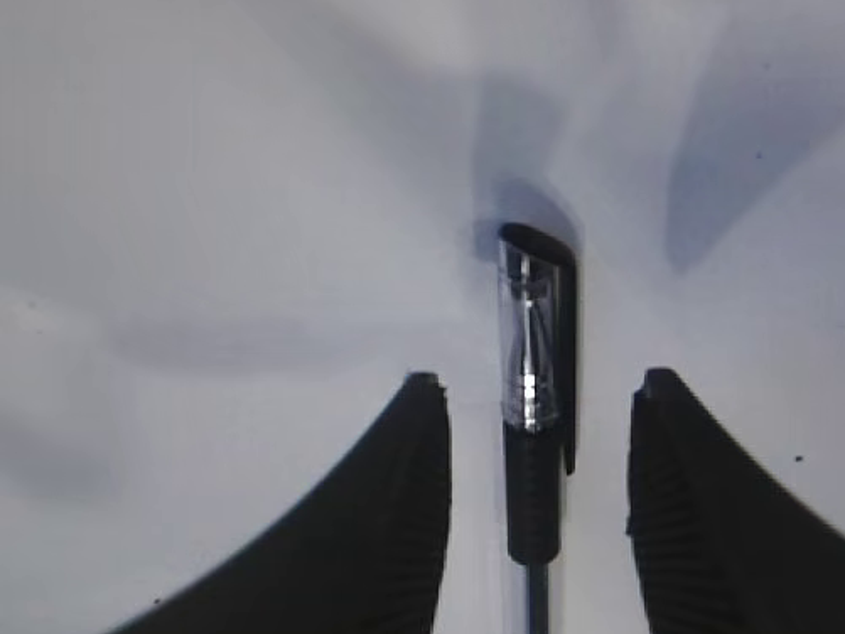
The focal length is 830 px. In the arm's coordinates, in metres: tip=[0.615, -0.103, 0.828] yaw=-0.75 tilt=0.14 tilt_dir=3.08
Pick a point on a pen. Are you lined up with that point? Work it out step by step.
Pen: at (538, 353)
Going straight down, the gripper lands at: (546, 315)
Error right in the image ≈ -0.002 m
Error up in the image ≈ -0.007 m
Image right, in the arm's axes = (cos(yaw), sin(yaw)) = (cos(-0.75), sin(-0.75)) = (0.732, -0.682)
Image up, in the arm's axes = (-sin(yaw), cos(yaw)) = (0.682, 0.732)
Move = error right * image right + error up * image up = -0.002 * (0.732, -0.682) + (-0.007) * (0.682, 0.732) = (-0.006, -0.004) m
New position = tip + move = (0.615, -0.103) + (-0.006, -0.004) = (0.609, -0.107) m
Distance to move = sqrt((-0.006)^2 + (-0.004)^2) = 0.007 m
Lined up (within 0.02 m)? 0.007 < 0.02, so yes
